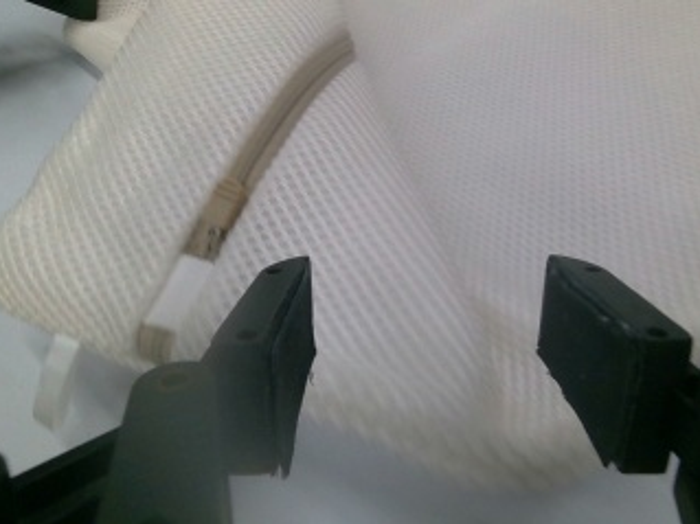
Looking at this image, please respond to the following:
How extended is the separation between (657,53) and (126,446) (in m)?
0.29

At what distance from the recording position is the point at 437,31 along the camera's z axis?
0.28 m

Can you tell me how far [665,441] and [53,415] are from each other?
203mm

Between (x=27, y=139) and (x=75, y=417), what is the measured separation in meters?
0.20

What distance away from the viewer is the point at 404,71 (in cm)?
27.0

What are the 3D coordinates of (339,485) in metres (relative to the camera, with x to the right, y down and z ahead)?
(-0.004, 0.076, 0.163)

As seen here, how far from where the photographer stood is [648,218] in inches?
7.51

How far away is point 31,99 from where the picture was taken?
333 mm

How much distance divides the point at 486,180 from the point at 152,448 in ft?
0.63

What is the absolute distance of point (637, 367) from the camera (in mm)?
67

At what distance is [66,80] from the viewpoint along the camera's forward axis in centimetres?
33.9

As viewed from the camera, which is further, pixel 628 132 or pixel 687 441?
pixel 628 132

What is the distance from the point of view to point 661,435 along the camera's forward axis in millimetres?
69

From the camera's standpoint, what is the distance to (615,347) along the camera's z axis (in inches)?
2.79

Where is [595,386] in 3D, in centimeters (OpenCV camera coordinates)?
(4.1, 2.1, 7.7)

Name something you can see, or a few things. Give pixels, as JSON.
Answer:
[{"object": "zipper", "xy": [253, 165]}, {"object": "mesh bag", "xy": [582, 143]}]

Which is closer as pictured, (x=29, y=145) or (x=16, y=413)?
(x=16, y=413)

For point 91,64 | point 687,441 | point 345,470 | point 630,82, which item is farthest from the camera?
point 91,64
